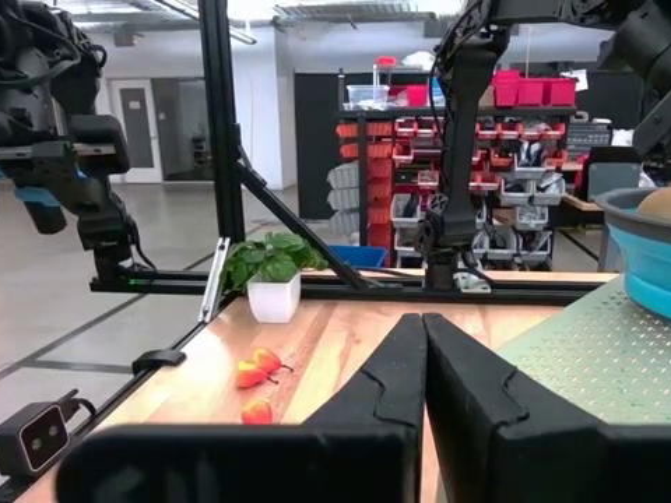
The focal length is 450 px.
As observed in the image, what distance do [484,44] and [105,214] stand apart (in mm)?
678

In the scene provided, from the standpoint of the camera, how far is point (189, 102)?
518.3 centimetres

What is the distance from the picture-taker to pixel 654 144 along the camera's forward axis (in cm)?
30.1

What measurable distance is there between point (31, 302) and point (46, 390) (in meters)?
1.310

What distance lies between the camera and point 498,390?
0.212ft

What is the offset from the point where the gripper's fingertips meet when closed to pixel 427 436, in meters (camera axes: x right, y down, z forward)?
(0.069, 0.159, 0.319)

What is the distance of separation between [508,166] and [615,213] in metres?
2.082

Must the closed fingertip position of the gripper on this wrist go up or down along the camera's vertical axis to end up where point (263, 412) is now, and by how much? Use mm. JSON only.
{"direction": "down", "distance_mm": 139}

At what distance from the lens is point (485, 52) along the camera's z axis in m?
0.601

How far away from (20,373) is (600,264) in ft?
10.208

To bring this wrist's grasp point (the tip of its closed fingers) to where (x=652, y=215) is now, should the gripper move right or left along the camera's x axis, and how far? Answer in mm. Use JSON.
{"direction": "right", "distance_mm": 184}

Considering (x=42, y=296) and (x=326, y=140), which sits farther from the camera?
(x=326, y=140)

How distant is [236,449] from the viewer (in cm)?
3.5

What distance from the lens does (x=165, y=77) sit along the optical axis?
202.36 inches

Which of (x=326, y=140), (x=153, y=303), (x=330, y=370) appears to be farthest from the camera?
(x=326, y=140)

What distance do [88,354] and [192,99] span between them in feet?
11.580

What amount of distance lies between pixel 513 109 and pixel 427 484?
6.951 feet

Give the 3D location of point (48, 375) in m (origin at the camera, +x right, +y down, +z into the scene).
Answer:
(-1.346, 0.584, 2.233)

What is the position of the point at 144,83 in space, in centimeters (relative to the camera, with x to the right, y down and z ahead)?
(-209.1, -186.2, 517.1)

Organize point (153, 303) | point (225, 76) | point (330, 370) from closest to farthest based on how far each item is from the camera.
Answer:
point (330, 370) → point (225, 76) → point (153, 303)

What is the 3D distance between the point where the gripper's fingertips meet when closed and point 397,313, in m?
0.626

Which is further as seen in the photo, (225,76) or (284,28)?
(284,28)

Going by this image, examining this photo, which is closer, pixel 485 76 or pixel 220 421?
pixel 220 421

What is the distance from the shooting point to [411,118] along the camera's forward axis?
2.539 metres

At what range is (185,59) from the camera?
5.057 meters

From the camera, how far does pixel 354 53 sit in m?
5.015

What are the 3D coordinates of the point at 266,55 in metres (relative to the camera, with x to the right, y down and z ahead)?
(-0.752, -2.179, 5.087)
